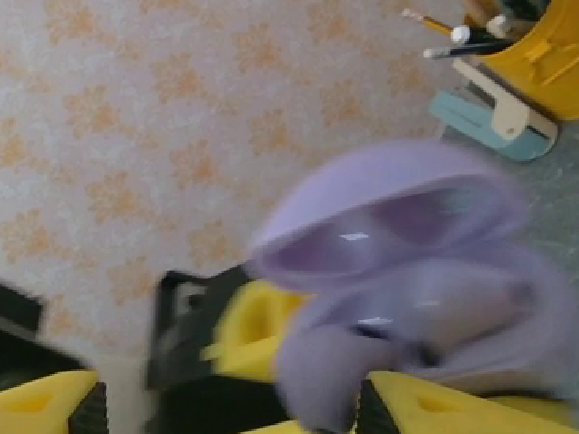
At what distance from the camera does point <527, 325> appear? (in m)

Depth: 0.097 m.

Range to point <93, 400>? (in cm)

8.6 cm.

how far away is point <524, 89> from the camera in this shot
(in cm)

That's 54.3 cm.

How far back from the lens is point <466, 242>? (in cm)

That's 10.5 cm.

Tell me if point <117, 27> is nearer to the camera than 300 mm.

no

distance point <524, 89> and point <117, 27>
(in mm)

Around 385 mm.

